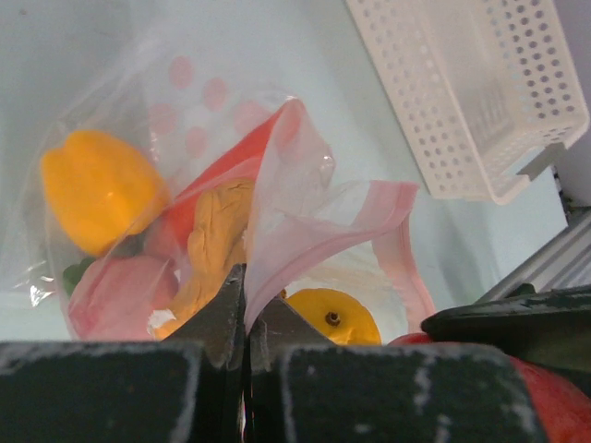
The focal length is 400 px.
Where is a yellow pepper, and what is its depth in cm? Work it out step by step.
Pixel: (105, 188)
Edges: (65, 141), (136, 234)
Size in the image = sqrt((136 - 65)^2 + (234 - 141)^2) = 117 px
Real size: about 7.9 cm
Depth = focal length * real size / size in the image = 400 * 7.9 / 117 = 27.0 cm
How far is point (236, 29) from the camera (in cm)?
37.3
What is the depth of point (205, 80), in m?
0.360
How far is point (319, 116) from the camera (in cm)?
41.1
